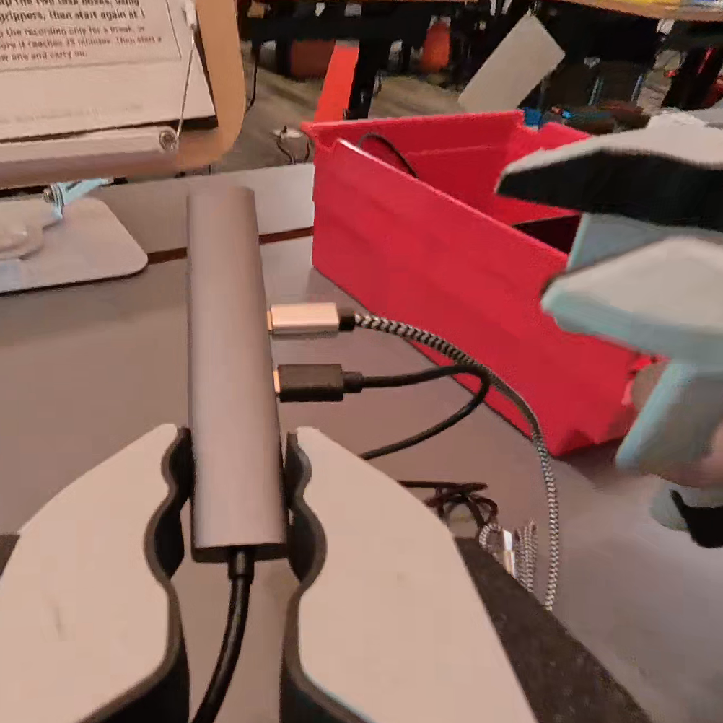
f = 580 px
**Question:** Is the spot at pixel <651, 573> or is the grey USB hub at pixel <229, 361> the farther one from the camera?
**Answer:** the spot at pixel <651, 573>

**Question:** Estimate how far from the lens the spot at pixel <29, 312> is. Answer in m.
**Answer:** roughly 0.380 m

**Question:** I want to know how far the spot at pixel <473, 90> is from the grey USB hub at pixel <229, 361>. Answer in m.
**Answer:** roughly 3.588 m

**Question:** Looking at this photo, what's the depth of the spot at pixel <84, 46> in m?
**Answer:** roughly 0.361 m

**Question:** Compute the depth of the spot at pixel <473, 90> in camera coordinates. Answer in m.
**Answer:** roughly 3.457 m

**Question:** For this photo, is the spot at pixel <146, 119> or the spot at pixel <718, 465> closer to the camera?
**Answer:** the spot at pixel <718, 465>

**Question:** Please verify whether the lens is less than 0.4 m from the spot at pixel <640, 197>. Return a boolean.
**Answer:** true

